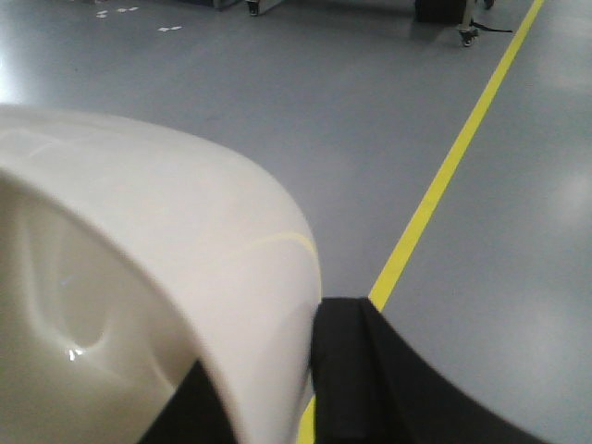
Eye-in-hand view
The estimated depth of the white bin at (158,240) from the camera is 0.092 meters.
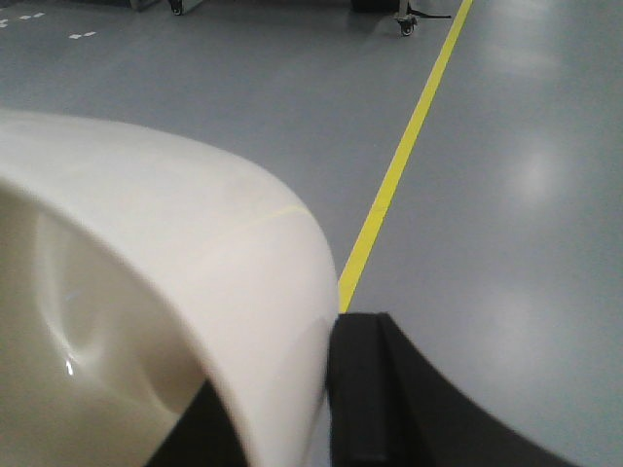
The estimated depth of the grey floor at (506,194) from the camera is 1.641 meters.
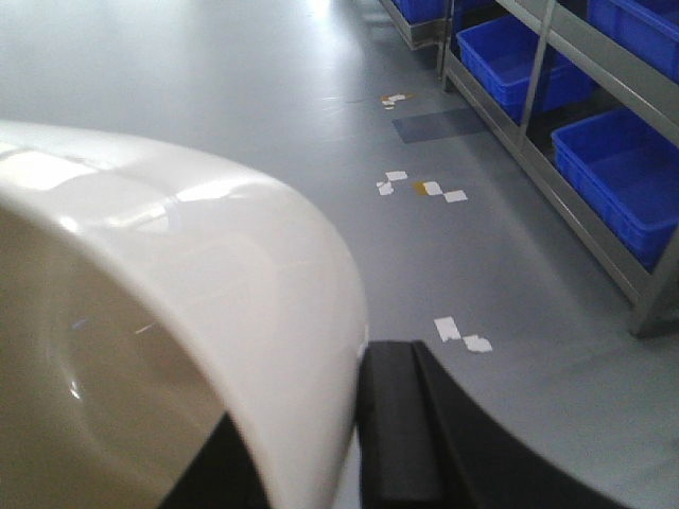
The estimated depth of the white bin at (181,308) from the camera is 0.080 meters.
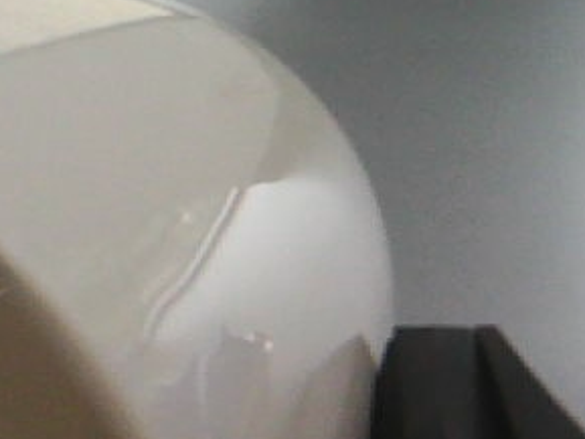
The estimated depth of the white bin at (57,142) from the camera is 0.097 meters.
